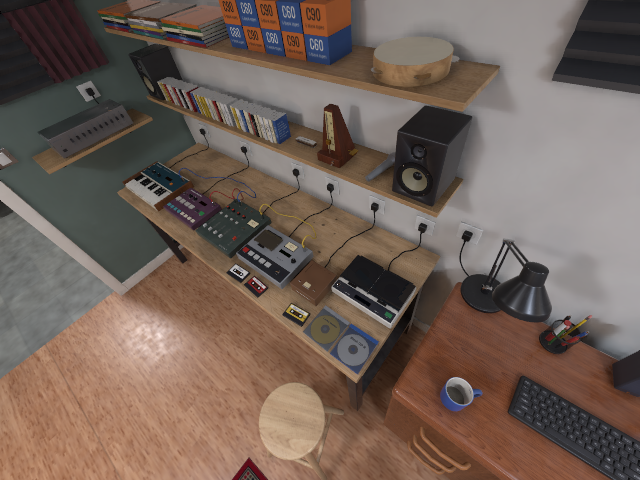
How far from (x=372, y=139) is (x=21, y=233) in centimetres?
371.9

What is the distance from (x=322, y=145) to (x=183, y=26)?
26.78 inches

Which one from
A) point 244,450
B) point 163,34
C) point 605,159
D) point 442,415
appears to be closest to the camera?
point 605,159

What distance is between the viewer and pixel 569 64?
25.36 inches

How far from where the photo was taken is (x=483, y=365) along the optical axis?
101.5 cm

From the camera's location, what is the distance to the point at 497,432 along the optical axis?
893 mm

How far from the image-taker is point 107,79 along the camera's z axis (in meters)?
1.712

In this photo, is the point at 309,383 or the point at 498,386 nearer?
the point at 498,386

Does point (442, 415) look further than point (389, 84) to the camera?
Yes

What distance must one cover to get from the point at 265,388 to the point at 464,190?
155.1 cm

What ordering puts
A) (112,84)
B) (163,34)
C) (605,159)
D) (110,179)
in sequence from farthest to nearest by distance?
(110,179)
(112,84)
(163,34)
(605,159)

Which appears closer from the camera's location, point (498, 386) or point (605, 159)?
point (605, 159)

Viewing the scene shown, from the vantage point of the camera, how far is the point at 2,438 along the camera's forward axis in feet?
5.836

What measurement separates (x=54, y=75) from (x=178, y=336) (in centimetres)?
165.5

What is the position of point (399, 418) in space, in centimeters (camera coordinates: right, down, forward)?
(32.2, 72.3, 120.0)

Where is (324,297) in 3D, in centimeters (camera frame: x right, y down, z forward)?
(1.9, 24.5, 126.2)

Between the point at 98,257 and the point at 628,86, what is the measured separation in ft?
8.845

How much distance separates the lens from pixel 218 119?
1483 mm

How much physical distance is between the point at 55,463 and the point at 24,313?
129.0 cm

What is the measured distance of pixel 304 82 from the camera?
3.929 feet

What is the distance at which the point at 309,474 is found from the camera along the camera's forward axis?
1505 mm

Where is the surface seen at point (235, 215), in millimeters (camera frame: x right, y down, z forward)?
(-452, -131, 1588)

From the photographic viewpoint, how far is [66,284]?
8.188 ft
